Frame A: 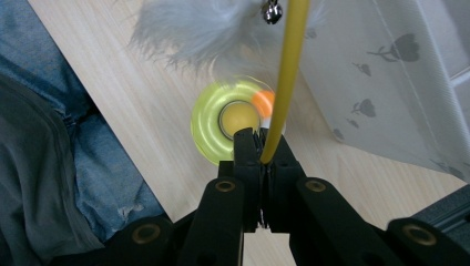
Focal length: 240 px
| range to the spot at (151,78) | 12.9 inches |
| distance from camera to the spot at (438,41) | 13.3 inches |
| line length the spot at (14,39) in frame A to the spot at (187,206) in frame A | 12.9 inches |
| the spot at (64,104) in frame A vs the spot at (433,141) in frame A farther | the spot at (64,104) in frame A |
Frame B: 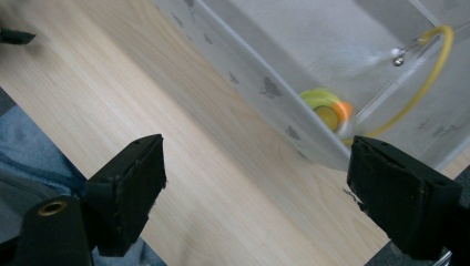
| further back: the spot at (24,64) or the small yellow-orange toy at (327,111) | the spot at (24,64) |
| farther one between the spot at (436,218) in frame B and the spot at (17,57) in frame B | the spot at (17,57) in frame B |
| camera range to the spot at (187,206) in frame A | 13.7 inches |
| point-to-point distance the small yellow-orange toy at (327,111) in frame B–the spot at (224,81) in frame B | 6.1 inches |
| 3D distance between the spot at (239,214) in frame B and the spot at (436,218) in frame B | 12.6 inches |
